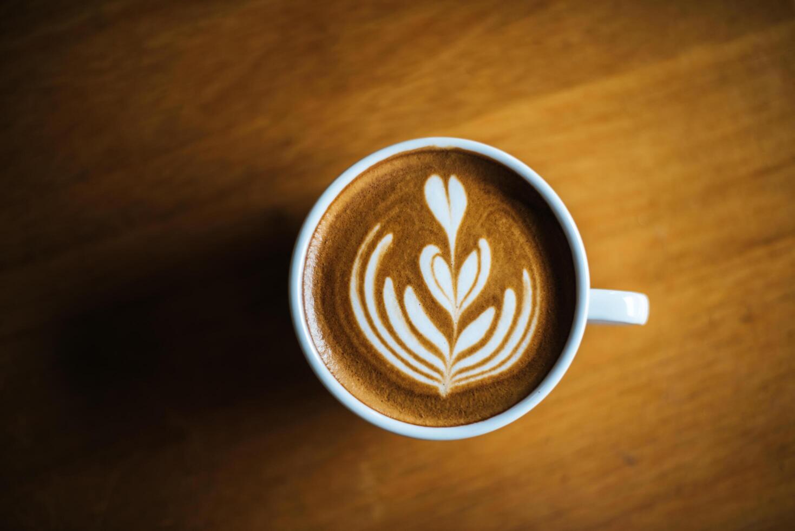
The breadth of the cup handle is about 0.010 m.
The cup handle sits 0.212 m from the camera.
The camera's distance to the coffee comes out to 0.222 m.
